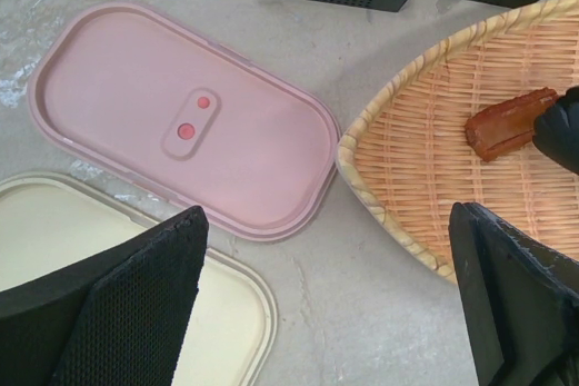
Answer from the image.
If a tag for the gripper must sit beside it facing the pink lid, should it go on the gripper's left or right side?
left
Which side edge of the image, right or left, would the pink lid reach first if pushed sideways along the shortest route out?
left
